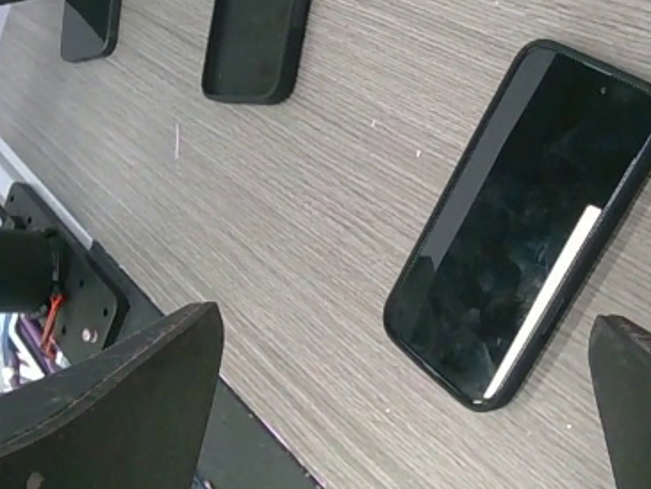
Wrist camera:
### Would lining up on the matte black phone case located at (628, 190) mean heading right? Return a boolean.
True

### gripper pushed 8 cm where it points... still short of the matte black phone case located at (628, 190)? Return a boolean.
True

